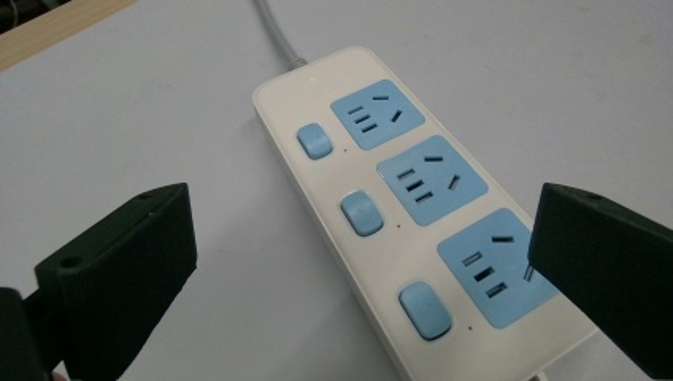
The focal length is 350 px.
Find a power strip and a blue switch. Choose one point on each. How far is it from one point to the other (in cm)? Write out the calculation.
Power strip: at (424, 226), depth ≈ 13.1 cm
Blue switch: at (315, 138), depth ≈ 15.5 cm
Difference in the image plane ≈ 5.7 cm
Depth difference = 15.5 − 13.1 = 2.4 cm
Total distance = √(difference in the image plane² + depth difference²) = √(5.7² + 2.4²) = 6.2 cm
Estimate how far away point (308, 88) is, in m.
0.173
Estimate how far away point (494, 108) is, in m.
0.194
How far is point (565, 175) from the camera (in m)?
0.170
